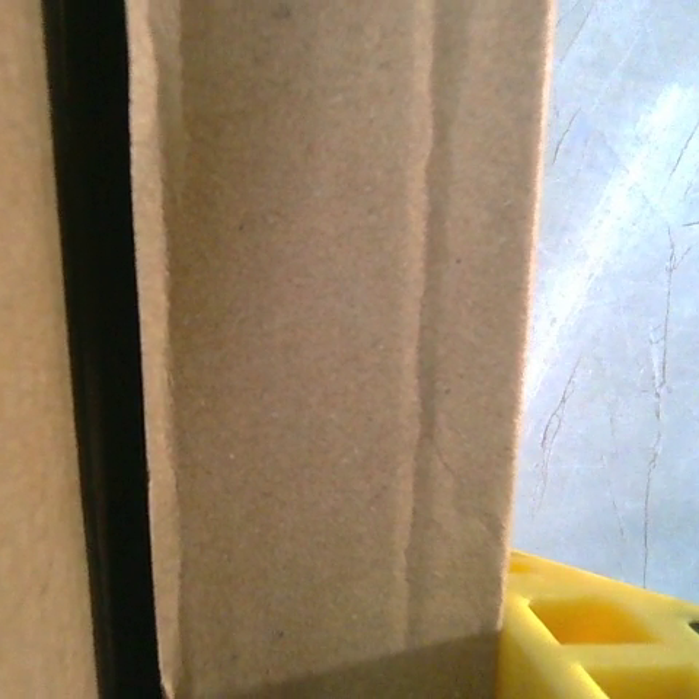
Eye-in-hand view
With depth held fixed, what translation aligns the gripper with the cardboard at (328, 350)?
Right 0.003 m; up 0.049 m.
